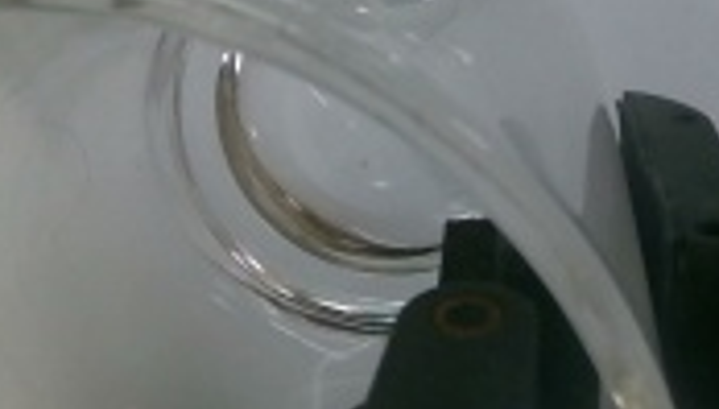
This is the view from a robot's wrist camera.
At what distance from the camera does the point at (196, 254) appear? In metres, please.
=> ~0.158m
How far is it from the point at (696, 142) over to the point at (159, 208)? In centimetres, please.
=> ~9.8cm
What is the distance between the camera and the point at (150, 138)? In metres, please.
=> ~0.162m
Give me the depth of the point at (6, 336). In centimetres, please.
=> ~16.4cm
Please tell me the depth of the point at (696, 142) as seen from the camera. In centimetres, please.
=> ~9.0cm
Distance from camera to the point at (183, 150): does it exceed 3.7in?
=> yes
